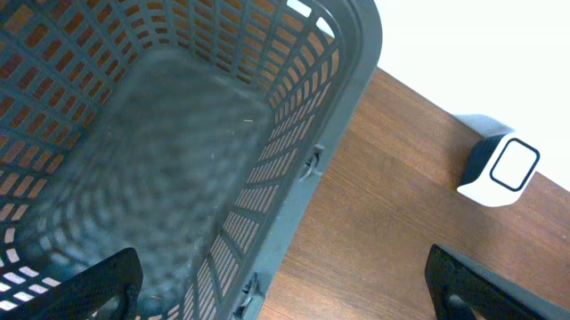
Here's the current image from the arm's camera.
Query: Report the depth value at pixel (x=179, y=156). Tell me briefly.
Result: 17.7 inches, roughly.
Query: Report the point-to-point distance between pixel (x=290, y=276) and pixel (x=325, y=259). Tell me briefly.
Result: About 2.6 inches, straight-line.
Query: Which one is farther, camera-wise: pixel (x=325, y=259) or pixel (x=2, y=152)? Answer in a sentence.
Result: The more distant is pixel (x=325, y=259).
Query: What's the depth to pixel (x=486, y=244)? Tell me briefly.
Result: Around 22.0 inches.
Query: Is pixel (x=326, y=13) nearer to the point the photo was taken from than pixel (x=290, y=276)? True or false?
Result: True.
